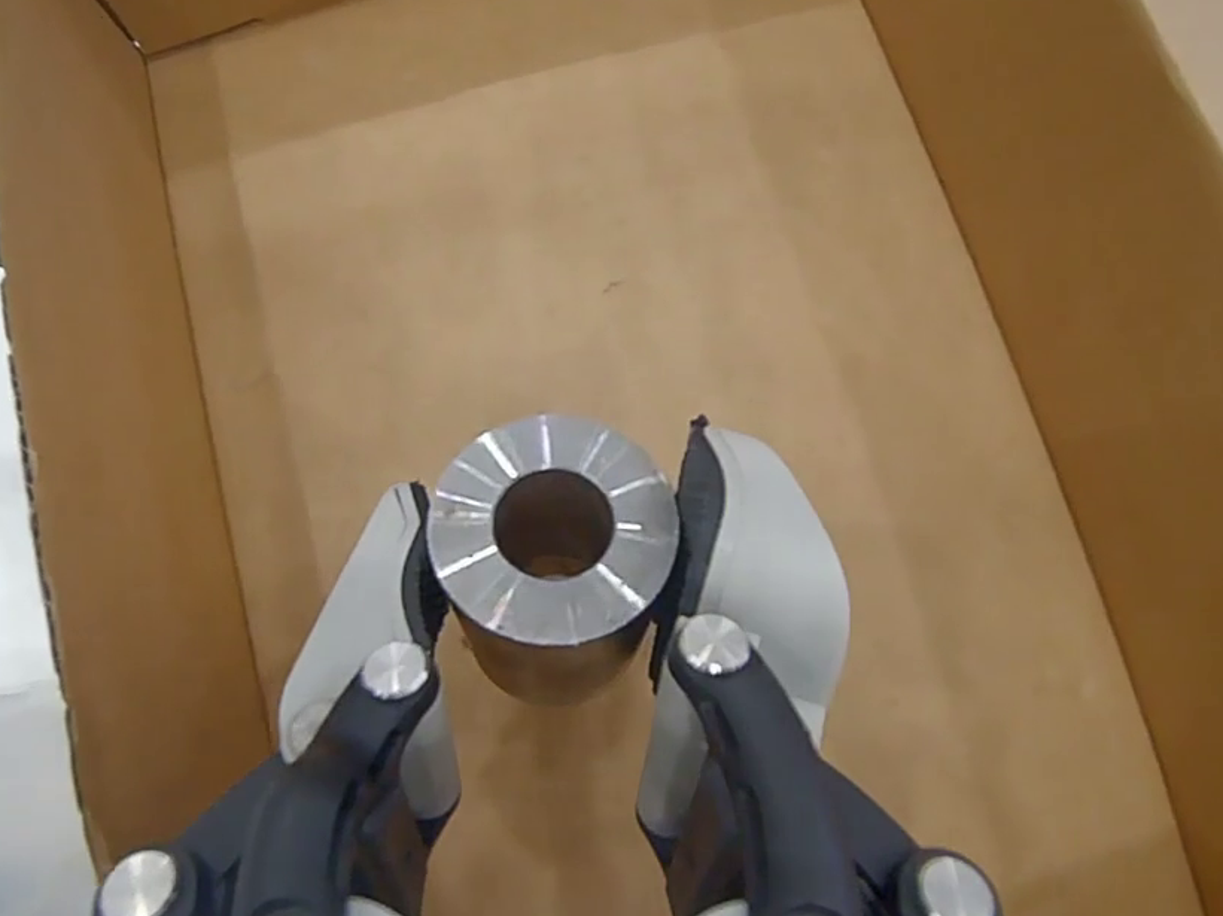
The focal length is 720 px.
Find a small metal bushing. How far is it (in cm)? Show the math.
Pixel: (547, 606)
Opposite edges: (451, 603), (673, 501)
Apparent size = sqrt((673 - 451)^2 + (603 - 501)^2) = 244 px
Real size: about 3.7 cm
Distance from the camera = focal length * real size / apparent size = 720 * 3.7 / 244 = 10.9 cm
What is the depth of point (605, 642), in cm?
10.6
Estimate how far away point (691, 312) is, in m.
0.18
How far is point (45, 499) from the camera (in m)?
0.11
